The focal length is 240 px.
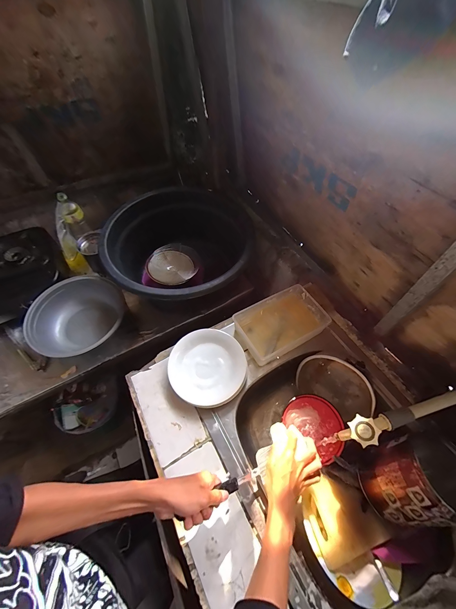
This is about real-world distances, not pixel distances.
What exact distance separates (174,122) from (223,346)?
1060 mm

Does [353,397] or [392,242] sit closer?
[392,242]

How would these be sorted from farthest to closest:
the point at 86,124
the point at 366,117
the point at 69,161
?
the point at 69,161, the point at 86,124, the point at 366,117

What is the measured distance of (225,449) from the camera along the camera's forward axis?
0.542m

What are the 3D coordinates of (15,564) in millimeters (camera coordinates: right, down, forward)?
(-187, 228, 212)

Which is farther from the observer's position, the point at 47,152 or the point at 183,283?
the point at 47,152

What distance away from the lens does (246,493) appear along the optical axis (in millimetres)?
499

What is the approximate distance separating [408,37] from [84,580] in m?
0.801

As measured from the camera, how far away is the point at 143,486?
0.364 m

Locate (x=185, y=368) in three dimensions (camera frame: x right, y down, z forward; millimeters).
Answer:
(-108, 165, 622)

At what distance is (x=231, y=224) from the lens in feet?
3.345

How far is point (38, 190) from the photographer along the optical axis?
37.36 inches

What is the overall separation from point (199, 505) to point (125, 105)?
4.571 ft

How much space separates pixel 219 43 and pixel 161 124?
600 millimetres

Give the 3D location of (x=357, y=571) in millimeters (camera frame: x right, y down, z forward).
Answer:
(258, 532, 484)

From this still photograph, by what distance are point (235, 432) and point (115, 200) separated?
1.117m

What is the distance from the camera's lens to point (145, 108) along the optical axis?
1.112 meters

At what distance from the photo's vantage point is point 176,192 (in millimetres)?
963

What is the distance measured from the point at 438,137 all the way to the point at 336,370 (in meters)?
0.547

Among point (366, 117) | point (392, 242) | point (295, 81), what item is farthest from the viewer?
point (295, 81)

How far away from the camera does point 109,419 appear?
1.050 m

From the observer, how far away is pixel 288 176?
761mm

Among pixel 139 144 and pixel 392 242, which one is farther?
pixel 139 144
